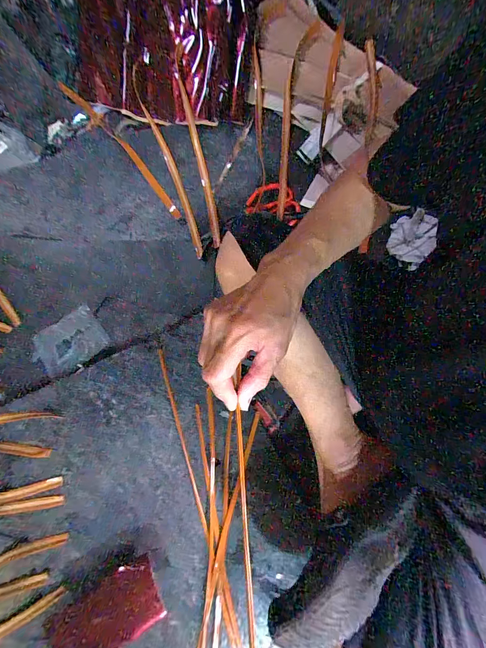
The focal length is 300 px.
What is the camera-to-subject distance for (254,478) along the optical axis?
51.6cm

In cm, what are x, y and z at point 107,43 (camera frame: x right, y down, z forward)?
(-29.2, -60.4, 64.2)

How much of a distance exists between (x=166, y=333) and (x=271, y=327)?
14.04 inches

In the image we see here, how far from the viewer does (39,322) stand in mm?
605

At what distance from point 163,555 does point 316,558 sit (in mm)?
247

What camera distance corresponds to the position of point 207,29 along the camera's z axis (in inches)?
27.13

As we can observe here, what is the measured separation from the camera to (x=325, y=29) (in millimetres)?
634

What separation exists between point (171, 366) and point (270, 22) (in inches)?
30.10

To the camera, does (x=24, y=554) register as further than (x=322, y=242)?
Yes

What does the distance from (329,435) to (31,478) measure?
0.494 metres

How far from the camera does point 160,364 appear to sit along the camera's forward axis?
1.790 feet

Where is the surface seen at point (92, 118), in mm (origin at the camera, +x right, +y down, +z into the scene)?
(-344, -470, 682)

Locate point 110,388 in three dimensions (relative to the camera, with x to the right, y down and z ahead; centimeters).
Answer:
(-23.9, 11.6, 53.5)

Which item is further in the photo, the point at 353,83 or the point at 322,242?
the point at 353,83

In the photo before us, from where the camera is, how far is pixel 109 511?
486 mm

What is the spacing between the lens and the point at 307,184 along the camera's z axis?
65.4cm

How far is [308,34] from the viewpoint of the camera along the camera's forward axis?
0.625 meters

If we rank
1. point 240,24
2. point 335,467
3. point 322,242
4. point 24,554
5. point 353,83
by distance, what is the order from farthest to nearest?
point 240,24, point 353,83, point 24,554, point 335,467, point 322,242

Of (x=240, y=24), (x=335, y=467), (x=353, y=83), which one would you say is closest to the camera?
(x=335, y=467)

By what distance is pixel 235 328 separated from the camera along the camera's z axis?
0.801 feet

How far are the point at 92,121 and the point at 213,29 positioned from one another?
1.166ft

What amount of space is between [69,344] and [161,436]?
0.849 ft

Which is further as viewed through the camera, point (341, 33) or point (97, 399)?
point (341, 33)
